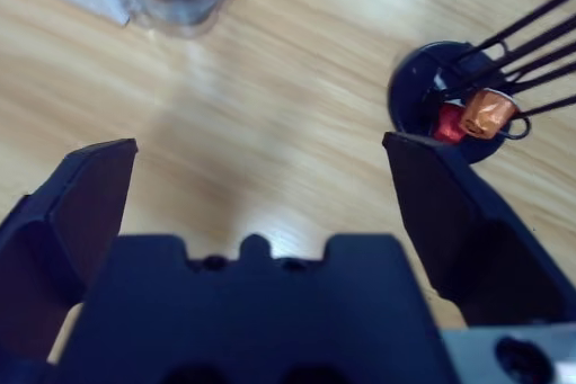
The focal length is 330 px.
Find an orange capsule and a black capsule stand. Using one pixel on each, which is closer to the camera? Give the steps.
Orange capsule: pixel (490, 107), depth ≈ 22.3 cm
Black capsule stand: pixel (443, 72), depth ≈ 29.0 cm
Depths: 22.3 < 29.0
Closer: orange capsule
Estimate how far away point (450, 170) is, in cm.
8.5
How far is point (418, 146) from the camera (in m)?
0.10
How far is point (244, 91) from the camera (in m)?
0.29
